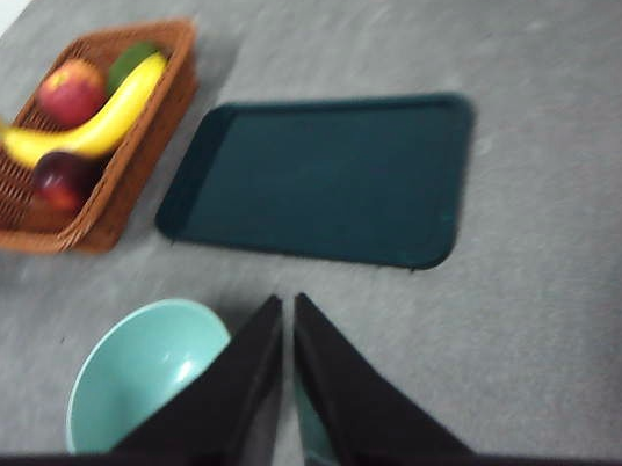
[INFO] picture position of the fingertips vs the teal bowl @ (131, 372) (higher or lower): Higher
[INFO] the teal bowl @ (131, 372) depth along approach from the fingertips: 20.0 cm
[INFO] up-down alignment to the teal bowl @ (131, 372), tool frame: 19.0 cm down
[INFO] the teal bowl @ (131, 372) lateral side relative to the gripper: Left
